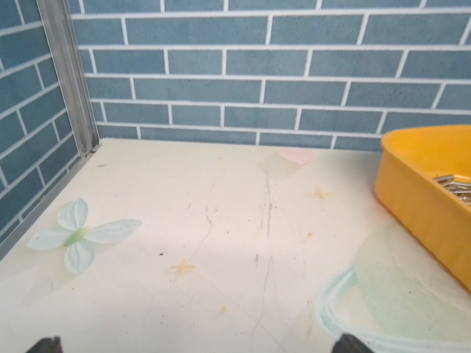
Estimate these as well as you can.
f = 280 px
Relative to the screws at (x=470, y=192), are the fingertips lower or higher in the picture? Lower
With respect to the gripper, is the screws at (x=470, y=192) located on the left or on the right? right
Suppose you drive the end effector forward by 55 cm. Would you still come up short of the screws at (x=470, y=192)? No
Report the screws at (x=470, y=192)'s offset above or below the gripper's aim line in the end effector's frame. 7.7 cm down
